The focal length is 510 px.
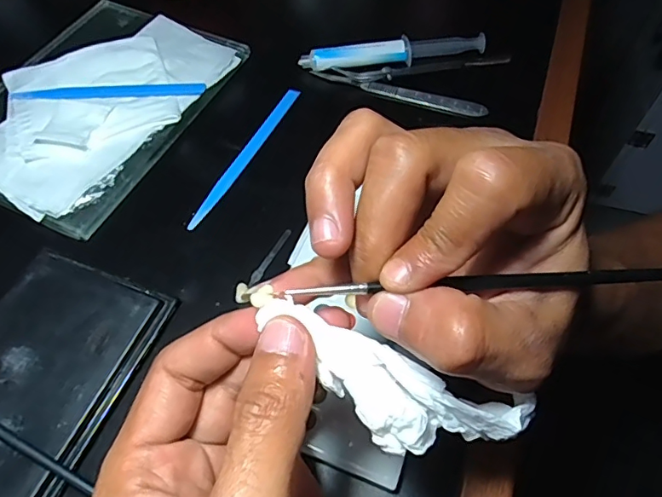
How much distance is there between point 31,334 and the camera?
278 millimetres

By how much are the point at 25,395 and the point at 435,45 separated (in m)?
0.356

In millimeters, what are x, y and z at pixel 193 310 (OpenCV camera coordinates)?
(-78, 35, 295)

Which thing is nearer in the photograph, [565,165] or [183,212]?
[565,165]

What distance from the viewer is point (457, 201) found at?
0.141 m

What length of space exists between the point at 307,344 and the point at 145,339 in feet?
0.526

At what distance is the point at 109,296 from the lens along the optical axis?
287 mm

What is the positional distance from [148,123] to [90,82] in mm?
64

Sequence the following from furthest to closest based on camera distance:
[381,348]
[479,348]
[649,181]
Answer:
[649,181] > [381,348] > [479,348]

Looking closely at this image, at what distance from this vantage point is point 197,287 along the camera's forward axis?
0.304m

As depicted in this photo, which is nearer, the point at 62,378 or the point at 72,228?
the point at 62,378

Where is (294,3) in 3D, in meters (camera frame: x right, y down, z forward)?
(-0.042, -0.284, 0.575)

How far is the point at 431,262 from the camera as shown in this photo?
0.149 meters

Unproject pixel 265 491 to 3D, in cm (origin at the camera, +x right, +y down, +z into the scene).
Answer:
(-1.6, 6.0, 12.8)

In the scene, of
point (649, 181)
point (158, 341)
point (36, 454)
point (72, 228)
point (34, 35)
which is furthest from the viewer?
point (649, 181)

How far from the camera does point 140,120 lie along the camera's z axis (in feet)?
1.162

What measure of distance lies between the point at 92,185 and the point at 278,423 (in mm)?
253

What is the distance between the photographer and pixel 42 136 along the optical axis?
341mm

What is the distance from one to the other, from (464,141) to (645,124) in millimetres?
1073

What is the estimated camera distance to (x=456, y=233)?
0.143m

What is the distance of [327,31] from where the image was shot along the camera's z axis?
588 millimetres

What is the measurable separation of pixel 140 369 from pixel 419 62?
0.967ft

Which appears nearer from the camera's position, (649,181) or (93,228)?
(93,228)
